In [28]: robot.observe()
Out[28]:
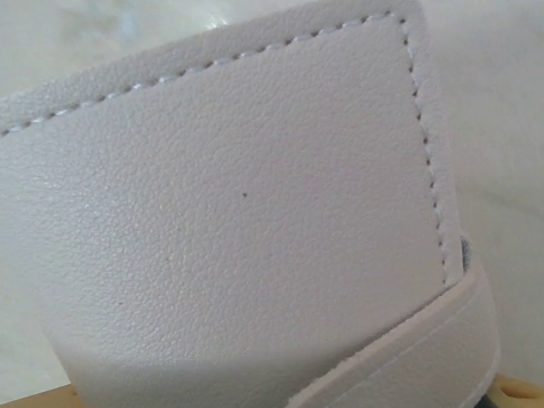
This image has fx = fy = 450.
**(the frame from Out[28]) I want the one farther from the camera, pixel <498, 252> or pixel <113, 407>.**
Pixel <498, 252>

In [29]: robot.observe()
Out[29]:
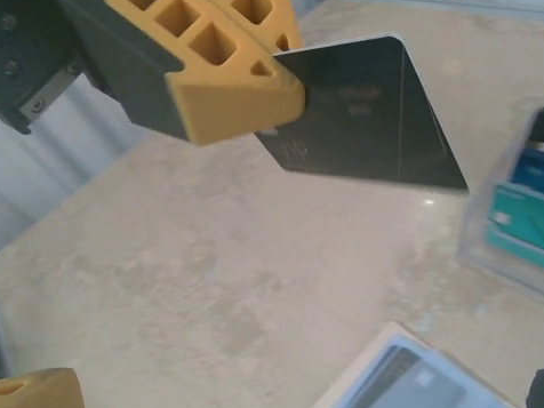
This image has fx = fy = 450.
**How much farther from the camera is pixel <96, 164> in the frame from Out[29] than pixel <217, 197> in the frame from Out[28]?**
70.7 cm

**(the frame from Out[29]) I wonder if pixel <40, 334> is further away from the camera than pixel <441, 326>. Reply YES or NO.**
YES

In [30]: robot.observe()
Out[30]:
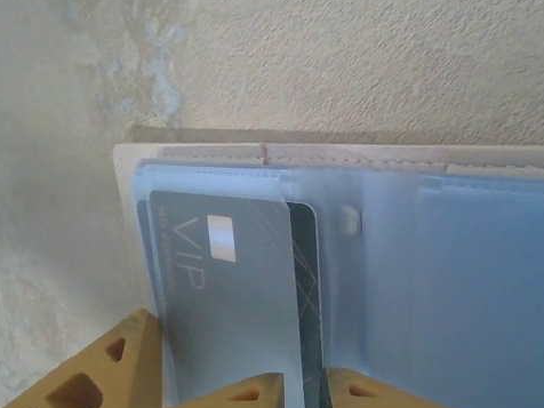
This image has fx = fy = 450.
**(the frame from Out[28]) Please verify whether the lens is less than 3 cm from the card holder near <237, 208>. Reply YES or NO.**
NO

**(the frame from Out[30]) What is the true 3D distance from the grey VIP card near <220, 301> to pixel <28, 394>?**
4.9 cm

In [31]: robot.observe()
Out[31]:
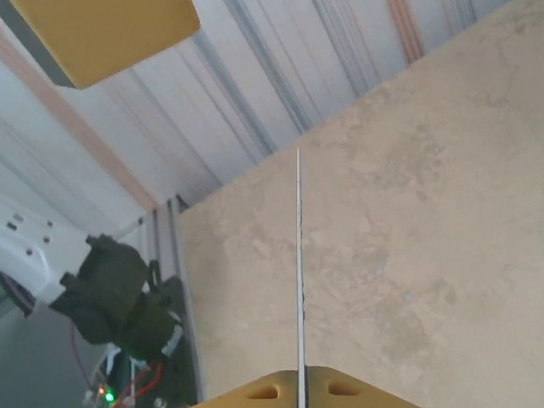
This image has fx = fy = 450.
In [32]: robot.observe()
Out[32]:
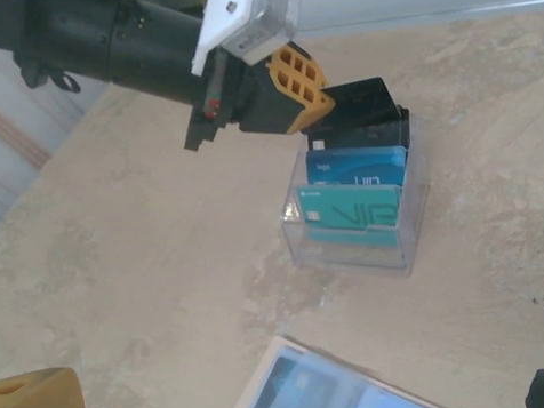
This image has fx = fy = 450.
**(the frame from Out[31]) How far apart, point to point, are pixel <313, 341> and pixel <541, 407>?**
19.9 cm

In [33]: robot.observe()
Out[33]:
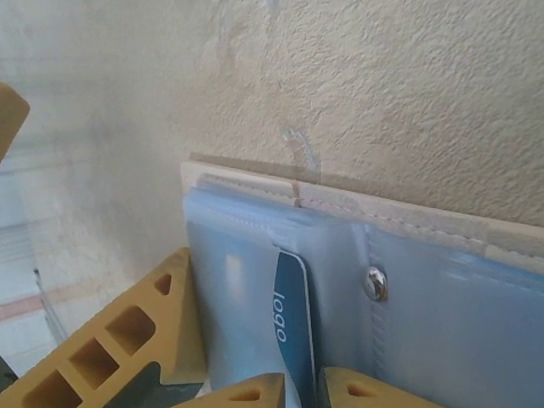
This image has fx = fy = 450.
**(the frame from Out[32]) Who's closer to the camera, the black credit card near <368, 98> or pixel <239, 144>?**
The black credit card near <368, 98>

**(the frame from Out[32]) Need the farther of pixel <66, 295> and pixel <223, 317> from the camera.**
Pixel <66, 295>

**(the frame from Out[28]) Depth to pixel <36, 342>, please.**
20.1 cm

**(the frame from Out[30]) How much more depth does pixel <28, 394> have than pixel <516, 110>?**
3.4 cm

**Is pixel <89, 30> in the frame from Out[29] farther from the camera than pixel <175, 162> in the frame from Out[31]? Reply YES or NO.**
NO

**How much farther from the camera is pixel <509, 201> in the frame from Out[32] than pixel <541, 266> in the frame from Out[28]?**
21.6 cm

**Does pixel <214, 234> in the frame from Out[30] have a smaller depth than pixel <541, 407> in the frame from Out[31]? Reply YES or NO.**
YES

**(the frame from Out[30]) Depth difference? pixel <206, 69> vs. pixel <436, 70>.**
3.8 cm

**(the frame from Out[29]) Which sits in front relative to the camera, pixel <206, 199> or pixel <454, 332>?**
Pixel <454, 332>

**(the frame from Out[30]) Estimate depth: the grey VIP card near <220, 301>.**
11.6 cm

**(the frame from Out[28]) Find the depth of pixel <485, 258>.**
13.7 cm

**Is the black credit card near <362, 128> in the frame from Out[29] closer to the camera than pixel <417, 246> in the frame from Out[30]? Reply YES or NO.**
NO

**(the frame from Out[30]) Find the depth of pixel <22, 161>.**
20.4 cm

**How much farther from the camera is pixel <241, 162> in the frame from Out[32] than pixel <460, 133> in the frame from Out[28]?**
38.0 cm

